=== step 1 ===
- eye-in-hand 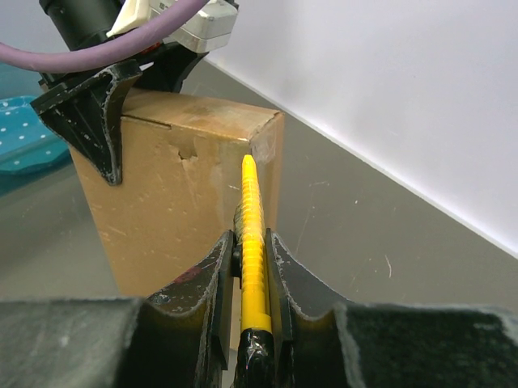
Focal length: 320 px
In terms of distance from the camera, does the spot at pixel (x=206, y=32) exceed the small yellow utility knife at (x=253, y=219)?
Yes
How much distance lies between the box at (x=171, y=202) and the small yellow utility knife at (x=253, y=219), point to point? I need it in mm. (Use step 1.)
151
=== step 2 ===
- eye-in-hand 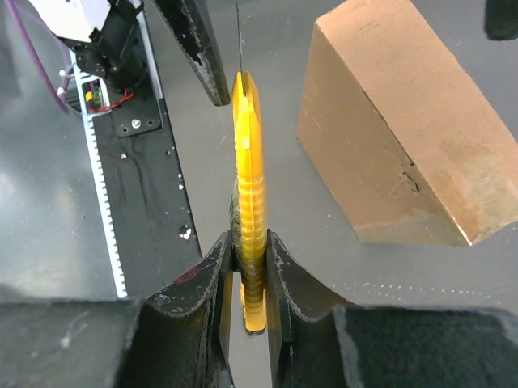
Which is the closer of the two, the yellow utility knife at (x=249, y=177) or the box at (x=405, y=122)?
yellow utility knife
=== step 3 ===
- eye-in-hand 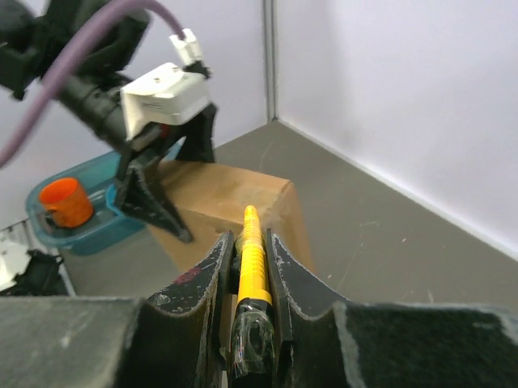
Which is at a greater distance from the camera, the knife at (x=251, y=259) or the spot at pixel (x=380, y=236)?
spot at pixel (x=380, y=236)
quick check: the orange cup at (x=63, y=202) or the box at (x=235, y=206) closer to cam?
box
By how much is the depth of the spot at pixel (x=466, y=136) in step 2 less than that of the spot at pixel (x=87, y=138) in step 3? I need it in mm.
561
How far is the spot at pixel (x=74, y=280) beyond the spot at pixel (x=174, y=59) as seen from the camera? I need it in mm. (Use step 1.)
161
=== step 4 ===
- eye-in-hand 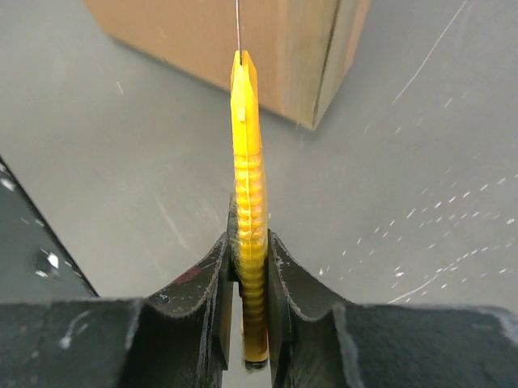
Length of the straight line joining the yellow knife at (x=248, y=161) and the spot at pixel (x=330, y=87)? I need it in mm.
119
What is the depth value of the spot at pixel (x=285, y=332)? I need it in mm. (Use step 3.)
76
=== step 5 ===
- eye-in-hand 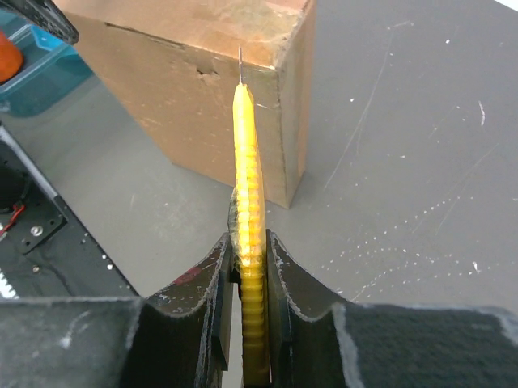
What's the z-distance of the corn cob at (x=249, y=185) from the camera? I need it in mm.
112
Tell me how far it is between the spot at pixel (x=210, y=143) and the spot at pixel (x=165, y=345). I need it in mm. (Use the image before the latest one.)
219
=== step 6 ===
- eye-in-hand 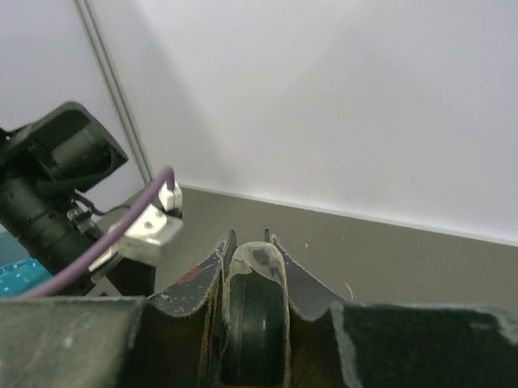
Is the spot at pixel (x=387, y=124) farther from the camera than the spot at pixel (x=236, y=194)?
No
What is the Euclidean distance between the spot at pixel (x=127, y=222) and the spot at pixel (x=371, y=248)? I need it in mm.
506
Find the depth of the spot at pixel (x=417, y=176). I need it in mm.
632
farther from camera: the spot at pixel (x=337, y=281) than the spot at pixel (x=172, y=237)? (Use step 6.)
Yes
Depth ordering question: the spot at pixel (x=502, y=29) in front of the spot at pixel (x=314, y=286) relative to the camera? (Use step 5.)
No
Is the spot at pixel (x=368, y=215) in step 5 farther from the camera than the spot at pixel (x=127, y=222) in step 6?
Yes
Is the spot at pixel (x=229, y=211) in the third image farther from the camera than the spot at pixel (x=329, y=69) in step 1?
No
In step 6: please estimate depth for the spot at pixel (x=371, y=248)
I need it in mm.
622
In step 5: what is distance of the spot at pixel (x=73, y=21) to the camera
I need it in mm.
218
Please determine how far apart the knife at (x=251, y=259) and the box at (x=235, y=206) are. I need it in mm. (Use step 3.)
173
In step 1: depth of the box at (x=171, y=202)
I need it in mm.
268
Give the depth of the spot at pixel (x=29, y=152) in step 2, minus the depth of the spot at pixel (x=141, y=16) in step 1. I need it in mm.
293
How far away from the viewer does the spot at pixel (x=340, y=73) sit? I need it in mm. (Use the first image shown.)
662
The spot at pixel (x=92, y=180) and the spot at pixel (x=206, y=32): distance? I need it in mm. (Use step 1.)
179
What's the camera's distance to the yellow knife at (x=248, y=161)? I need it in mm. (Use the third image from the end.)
100
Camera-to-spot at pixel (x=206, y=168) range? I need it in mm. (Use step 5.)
403
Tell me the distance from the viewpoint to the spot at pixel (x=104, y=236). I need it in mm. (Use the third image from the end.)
230
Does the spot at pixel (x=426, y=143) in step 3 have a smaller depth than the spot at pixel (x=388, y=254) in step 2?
No
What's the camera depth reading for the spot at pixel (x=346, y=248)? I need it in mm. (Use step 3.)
657
